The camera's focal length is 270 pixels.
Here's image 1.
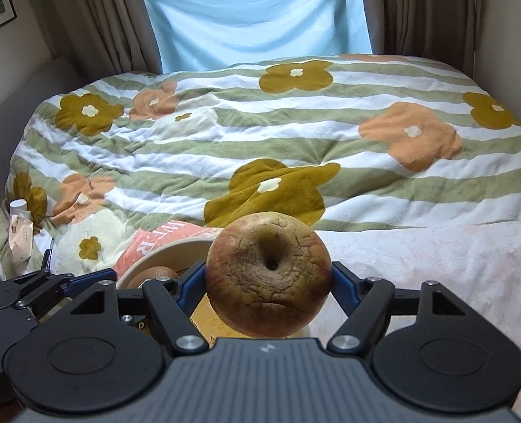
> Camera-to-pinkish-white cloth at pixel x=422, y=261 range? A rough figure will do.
0.22 m
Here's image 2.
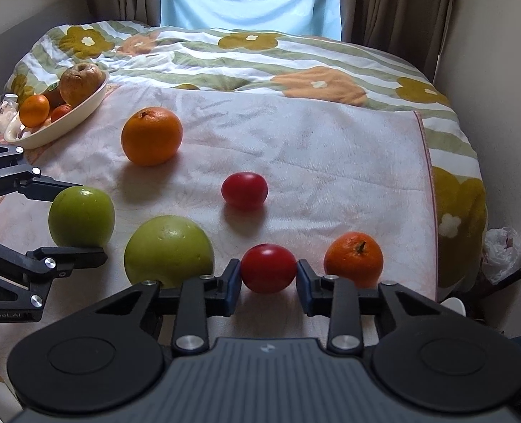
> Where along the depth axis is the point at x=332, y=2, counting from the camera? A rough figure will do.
1.09 m
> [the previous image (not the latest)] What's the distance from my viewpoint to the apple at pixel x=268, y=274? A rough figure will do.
0.11 m
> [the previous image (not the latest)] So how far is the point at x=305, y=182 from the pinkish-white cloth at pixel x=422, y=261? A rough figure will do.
0.35 m
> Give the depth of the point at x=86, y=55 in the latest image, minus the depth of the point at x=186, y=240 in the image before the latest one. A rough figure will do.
0.65 m
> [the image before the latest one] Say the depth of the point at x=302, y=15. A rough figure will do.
1.04 m
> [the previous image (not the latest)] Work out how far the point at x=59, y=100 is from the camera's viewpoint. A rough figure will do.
0.83 m
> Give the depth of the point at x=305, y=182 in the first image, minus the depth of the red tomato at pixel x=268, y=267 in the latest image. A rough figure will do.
0.41 m
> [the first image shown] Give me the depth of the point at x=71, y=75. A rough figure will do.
1.08 m
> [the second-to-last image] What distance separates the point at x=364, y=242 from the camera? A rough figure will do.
0.27 m
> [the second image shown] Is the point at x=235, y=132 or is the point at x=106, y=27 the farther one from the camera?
the point at x=106, y=27
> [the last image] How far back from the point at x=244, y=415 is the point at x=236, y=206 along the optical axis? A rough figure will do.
0.16 m
